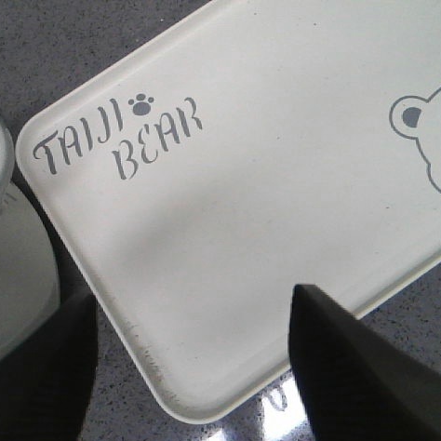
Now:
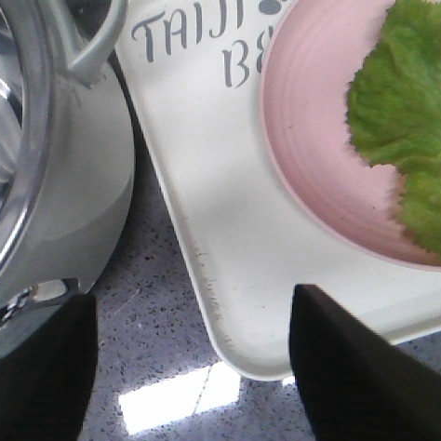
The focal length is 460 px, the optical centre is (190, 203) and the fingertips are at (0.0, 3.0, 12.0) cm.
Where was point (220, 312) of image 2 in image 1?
[161, 373]
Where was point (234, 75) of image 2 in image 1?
[126, 169]
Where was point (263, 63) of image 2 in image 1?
[147, 154]
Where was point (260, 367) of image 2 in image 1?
[205, 412]
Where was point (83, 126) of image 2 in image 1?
out of view
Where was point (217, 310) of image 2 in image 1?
[158, 372]
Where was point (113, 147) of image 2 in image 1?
[31, 257]
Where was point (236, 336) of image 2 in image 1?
[180, 390]
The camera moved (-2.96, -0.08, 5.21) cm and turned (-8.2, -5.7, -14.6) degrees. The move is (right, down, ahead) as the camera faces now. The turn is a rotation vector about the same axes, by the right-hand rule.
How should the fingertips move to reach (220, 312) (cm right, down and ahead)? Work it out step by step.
Same point in image 1: (161, 373)
Lens distortion: small
Corrected for the turn = (161, 373) rotated by (8.2, 5.7, 14.6) degrees = (175, 295)
Shift in x = 175 - 220 = -45 px
Pixels from centre = 175 - 190 = -15 px
Depth = (focal length * move right - pixels from centre * move ahead) / shift = (460 * (-2.96) - (-15) * 5.21) / (-45) = (-1361.6 - (-78.15)) / (-45) = -1283.45 / (-45) = 28.5 cm
Right of the camera = (x - centre x) * depth / focal length = (220 - 190) * 28.5 / 460 = 1.9 cm
Down from the camera = (y - centre y) * depth / focal length = (312 - 203) * 28.5 / 460 = 6.8 cm
From the fingertips = (right, down, depth) - fingertips = (1.9, 6.8, 28.5) - (0.0, 3.0, 12.0) = (1.9, 3.8, 16.5) cm
Is that point where the fingertips would close? no
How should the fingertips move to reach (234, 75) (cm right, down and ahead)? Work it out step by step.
Same point in image 1: (126, 169)
Lens distortion: small
Corrected for the turn = (126, 169) rotated by (8.2, 5.7, 14.6) degrees = (190, 93)
Shift in x = 190 - 234 = -44 px
Pixels from centre = 190 - 190 = 0 px
Depth = (focal length * move right - pixels from centre * move ahead) / shift = (460 * (-2.96) - 0 * 5.21) / (-44) = (-1361.6 - 0) / (-44) = -1361.6 / (-44) = 30.9 cm
Right of the camera = (x - centre x) * depth / focal length = (234 - 190) * 30.9 / 460 = 3.0 cm
Down from the camera = (y - centre y) * depth / focal length = (75 - 203) * 30.9 / 460 = -8.6 cm
From the fingertips = (right, down, depth) - fingertips = (3.0, -8.6, 30.9) - (0.0, 3.0, 12.0) = (3.0, -11.6, 18.9) cm
Is that point where the fingertips would close? no
